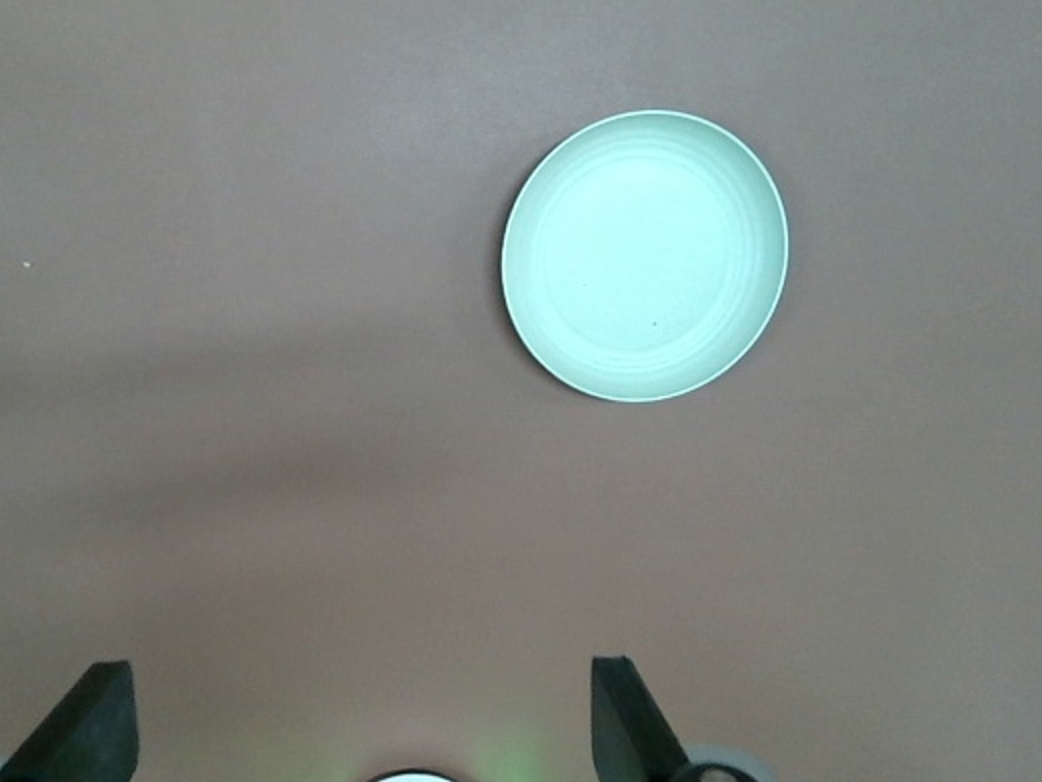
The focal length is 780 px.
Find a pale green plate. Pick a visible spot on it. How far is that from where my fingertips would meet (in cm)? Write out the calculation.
Where the fingertips would meet: pixel (363, 672), depth ~ 16.4 cm
Pale green plate: pixel (647, 229), depth ~ 61.1 cm
Forward = object depth - fingertip depth = 61.1 - 16.4 = 44.7 cm
Right of the fingertips ~ 19.5 cm
Down from the fingertips ~ -18.8 cm
Straight-line distance = sqrt(forward**2 + right**2 + down**2) = sqrt(44.7**2 + 19.5**2 + (-18.8)**2) = 52.3 cm
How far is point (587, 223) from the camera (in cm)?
60.9
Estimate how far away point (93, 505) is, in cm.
66.8
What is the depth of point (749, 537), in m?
0.680
